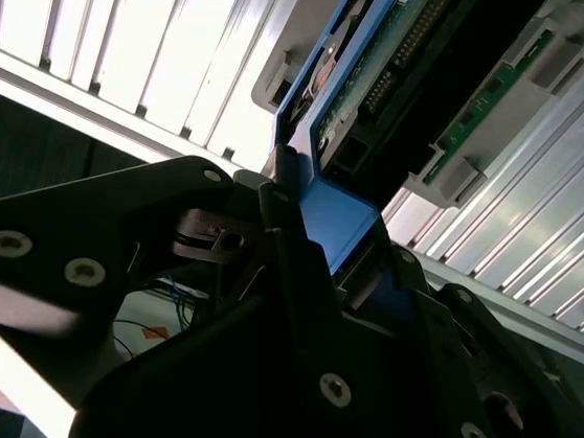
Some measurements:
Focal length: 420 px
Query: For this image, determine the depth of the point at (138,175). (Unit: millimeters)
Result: About 99 mm from the camera.
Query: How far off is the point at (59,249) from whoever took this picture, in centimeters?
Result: About 7.2 cm.
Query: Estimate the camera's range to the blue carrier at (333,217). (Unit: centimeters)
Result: 13.7 cm.
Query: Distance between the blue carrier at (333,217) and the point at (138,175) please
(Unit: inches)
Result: Roughly 2.5 in.
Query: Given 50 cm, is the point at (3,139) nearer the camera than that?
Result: no
